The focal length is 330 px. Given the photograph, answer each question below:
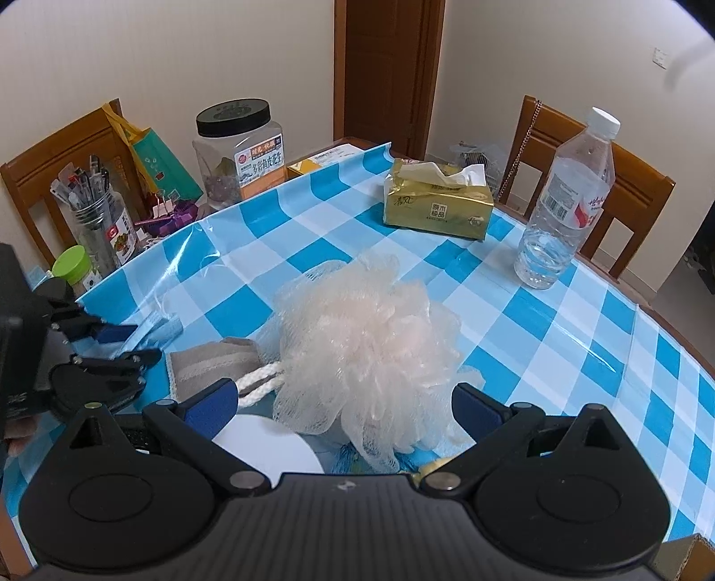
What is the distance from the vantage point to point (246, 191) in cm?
38.1

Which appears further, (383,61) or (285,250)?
(383,61)

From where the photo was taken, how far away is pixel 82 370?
16.9 cm

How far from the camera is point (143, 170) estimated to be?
2.243 feet

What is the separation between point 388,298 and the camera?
0.204 meters

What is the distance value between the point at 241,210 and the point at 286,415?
0.290m

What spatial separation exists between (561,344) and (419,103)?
196.8 cm

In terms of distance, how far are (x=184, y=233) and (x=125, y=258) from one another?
3.25 inches

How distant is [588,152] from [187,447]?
349 mm

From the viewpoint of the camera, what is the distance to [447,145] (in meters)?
1.921

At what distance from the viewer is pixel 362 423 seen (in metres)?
0.178

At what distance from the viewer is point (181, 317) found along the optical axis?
1.044 ft

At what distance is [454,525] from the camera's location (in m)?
0.042

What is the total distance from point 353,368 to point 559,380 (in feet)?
0.780

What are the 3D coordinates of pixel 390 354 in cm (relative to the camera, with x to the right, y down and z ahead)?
(2.3, 2.5, 17.5)

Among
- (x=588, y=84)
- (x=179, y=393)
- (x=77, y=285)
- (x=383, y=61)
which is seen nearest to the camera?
(x=179, y=393)

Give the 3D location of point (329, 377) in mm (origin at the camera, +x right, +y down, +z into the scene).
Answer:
(-10, 39, 181)

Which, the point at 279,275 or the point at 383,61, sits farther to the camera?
the point at 383,61

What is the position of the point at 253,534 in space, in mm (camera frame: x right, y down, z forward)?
(-14, 33, 39)

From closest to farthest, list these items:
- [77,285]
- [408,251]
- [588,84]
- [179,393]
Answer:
[179,393], [77,285], [408,251], [588,84]

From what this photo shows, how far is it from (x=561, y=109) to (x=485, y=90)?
1.518ft

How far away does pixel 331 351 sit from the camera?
0.184 meters

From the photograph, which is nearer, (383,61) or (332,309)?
(332,309)
